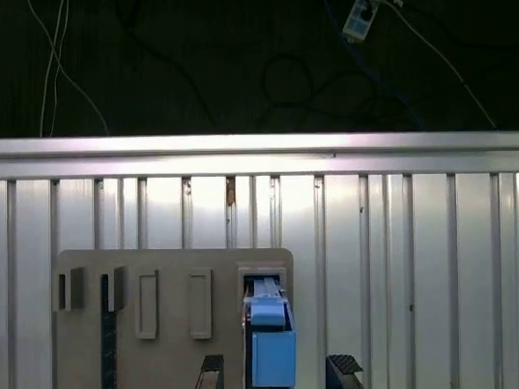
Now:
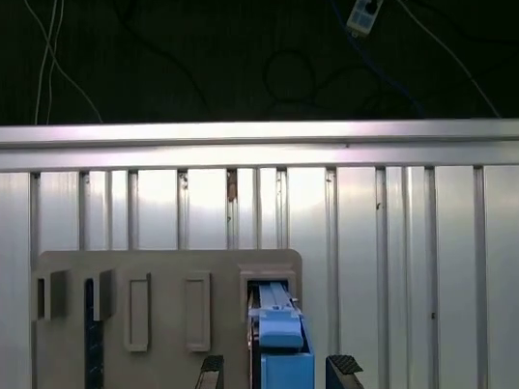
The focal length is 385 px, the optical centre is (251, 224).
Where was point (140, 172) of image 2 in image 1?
[149, 179]
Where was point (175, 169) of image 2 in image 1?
[179, 176]
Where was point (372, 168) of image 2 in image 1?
[356, 176]
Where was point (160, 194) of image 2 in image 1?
[167, 199]
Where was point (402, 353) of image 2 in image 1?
[383, 341]
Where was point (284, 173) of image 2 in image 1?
[277, 180]
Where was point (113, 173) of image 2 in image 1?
[124, 180]
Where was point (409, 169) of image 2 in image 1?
[389, 176]
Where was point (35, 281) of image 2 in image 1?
[56, 276]
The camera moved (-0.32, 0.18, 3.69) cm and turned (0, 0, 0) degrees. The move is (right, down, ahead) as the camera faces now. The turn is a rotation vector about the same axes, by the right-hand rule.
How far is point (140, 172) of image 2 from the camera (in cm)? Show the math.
Match in image 1: (149, 179)
Lens distortion: small
Without the rotation = (149, 179) rotated by (0, 0, 0) degrees = (149, 179)
Parallax in x = 149 − 140 = 9 px, too small to triangulate
Depth by eye ≈ 30.7 cm
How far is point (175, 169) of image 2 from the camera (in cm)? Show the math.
Match in image 1: (179, 176)
Lens distortion: small
Without the rotation = (179, 176) rotated by (0, 0, 0) degrees = (179, 176)
Parallax in y = 176 − 169 = 7 px, too small to triangulate
Depth by eye ≈ 30.8 cm
